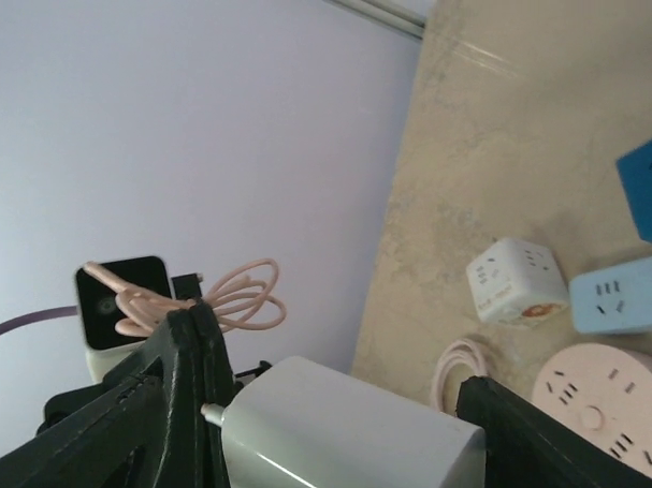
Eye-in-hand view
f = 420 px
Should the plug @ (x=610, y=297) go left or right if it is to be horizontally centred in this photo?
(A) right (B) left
B
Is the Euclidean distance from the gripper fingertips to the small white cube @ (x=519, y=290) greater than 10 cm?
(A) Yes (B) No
A
